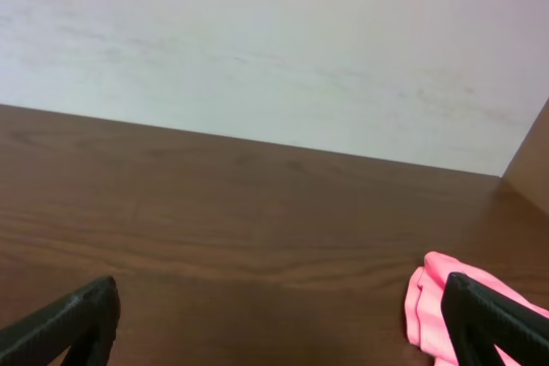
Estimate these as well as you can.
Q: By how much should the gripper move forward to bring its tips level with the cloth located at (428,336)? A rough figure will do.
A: Approximately 13 centimetres.
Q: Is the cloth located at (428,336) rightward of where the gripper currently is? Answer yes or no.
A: yes
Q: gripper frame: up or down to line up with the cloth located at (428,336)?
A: Down.
